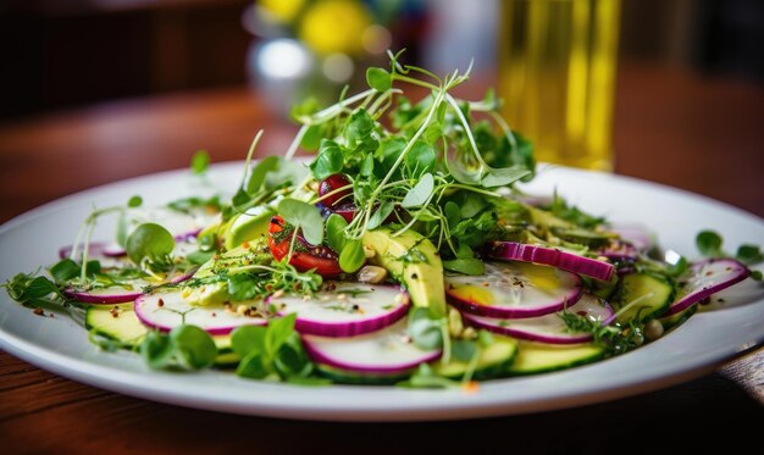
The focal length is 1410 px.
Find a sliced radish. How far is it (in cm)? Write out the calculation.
Pixel: (547, 323)
Opposite edges: (466, 322), (612, 315)
Size in the image = √((612 - 466)² + (322 - 315)²) = 146 px
Real size ≈ 4.5 cm
Depth = focal length × real size / size in the image = 1410 × 4.5 / 146 = 43.5 cm
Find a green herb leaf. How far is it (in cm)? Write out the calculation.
Pixel: (149, 243)
Opposite edges: (126, 248), (173, 238)
Size in the image = √((173 - 126)² + (248 - 238)²) = 48 px
Real size ≈ 1.7 cm
Depth = focal length × real size / size in the image = 1410 × 1.7 / 48 = 49.9 cm
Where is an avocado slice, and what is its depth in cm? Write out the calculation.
Pixel: (410, 266)
Opposite edges: (377, 229), (444, 315)
Size in the image = √((444 - 377)² + (315 - 229)²) = 109 px
Real size ≈ 3.4 cm
Depth = focal length × real size / size in the image = 1410 × 3.4 / 109 = 44.0 cm
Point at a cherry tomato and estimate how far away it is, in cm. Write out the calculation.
Pixel: (303, 256)
Opposite edges: (269, 232), (339, 273)
Size in the image = √((339 - 269)² + (273 - 232)²) = 81 px
Real size ≈ 2.6 cm
Depth = focal length × real size / size in the image = 1410 × 2.6 / 81 = 45.3 cm
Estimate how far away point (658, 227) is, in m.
0.577
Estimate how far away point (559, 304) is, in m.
0.445
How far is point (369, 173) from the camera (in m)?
0.473
